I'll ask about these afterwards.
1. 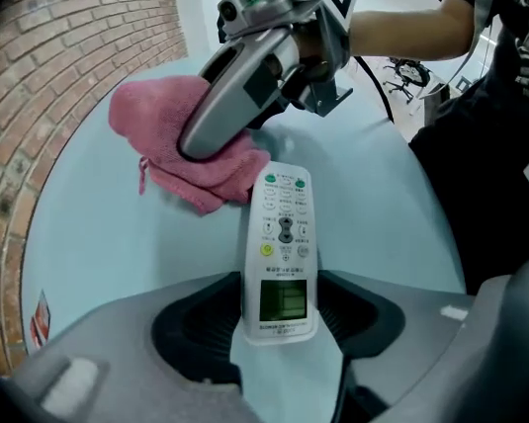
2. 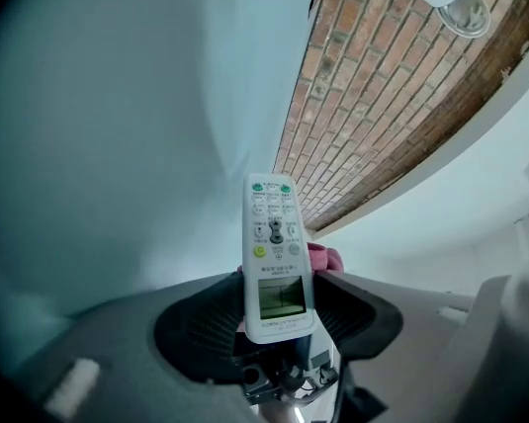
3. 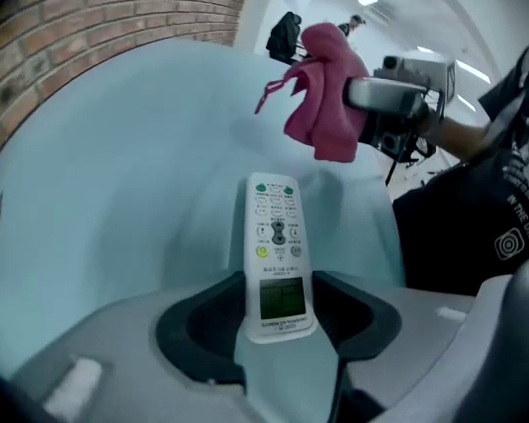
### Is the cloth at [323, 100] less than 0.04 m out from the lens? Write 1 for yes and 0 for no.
0

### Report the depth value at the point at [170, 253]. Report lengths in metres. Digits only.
0.109

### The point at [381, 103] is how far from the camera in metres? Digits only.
0.078

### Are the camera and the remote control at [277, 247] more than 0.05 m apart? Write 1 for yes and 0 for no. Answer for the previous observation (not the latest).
1

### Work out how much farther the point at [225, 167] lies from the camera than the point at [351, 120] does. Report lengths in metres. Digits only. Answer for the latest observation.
0.056

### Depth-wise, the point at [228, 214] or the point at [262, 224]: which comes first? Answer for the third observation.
point at [262, 224]

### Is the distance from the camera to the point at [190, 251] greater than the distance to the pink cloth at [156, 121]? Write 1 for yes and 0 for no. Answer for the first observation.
1

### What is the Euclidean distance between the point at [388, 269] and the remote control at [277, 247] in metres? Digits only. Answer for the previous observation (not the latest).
2.608

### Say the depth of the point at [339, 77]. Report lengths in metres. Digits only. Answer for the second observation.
0.348

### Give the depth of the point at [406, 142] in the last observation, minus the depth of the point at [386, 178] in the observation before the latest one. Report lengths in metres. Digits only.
-0.553

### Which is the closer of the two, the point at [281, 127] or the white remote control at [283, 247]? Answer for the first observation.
white remote control at [283, 247]

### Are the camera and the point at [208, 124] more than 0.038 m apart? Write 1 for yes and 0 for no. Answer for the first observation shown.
1

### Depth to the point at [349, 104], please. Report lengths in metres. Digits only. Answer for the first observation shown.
0.191

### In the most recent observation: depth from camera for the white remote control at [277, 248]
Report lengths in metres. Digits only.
0.099

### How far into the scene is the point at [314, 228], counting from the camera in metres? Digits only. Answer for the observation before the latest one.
1.628

